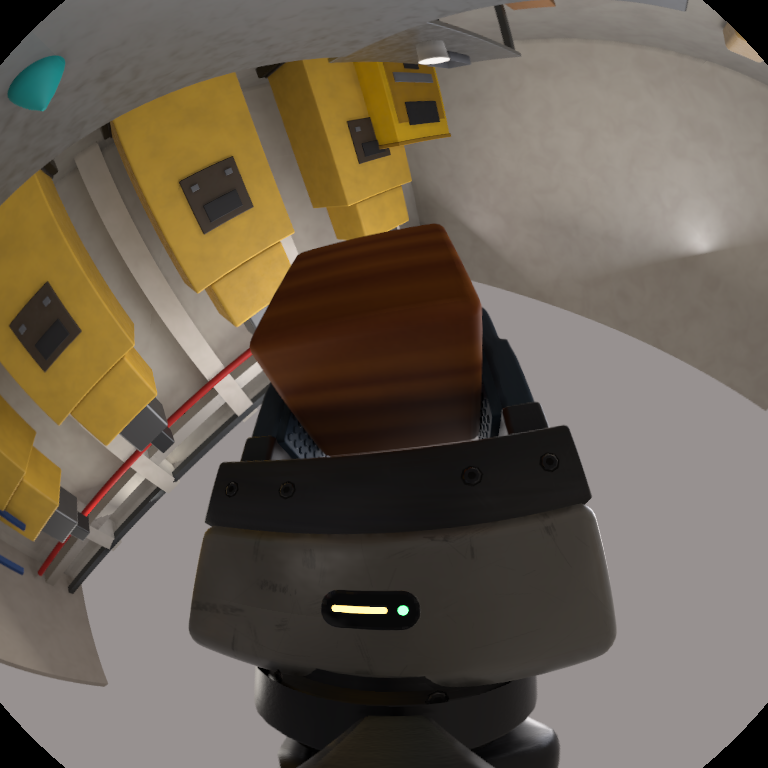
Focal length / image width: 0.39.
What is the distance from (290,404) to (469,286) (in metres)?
0.060

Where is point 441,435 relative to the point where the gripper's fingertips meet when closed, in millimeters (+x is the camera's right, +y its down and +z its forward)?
(16, 30, -32)

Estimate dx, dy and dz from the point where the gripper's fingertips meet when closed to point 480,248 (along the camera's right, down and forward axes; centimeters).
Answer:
(173.3, -242.6, 472.0)

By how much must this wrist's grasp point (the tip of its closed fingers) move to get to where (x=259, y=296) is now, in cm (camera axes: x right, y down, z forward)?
(-114.0, -78.6, 237.7)

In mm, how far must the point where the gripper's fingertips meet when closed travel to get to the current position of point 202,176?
2538

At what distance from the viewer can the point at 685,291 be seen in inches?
98.06

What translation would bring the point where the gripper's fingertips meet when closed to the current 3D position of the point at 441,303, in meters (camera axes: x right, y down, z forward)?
(0.009, -0.005, -0.067)

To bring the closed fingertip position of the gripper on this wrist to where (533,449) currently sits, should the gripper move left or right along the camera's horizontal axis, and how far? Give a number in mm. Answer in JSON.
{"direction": "right", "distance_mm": 29}

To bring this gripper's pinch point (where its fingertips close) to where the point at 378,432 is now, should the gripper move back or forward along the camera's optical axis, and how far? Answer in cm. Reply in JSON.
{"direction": "back", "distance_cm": 3.3}

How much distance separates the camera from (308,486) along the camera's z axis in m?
0.067

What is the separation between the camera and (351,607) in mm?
45

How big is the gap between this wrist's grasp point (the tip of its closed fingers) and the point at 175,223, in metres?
2.483

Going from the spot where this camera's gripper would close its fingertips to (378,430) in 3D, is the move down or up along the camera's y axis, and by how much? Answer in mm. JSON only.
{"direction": "down", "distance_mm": 28}

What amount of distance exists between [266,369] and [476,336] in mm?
55

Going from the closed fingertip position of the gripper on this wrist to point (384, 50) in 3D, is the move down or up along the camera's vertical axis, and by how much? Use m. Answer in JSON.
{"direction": "up", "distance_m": 1.916}

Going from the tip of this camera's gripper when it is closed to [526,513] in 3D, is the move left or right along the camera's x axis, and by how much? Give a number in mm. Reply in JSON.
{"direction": "right", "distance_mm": 25}

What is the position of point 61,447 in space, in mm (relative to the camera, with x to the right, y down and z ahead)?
(-4259, 839, 2249)

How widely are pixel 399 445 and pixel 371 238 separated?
0.245ft

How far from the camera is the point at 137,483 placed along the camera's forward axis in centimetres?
297.9

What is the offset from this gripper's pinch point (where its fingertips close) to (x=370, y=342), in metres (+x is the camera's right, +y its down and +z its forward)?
(-0.007, 0.003, -0.061)
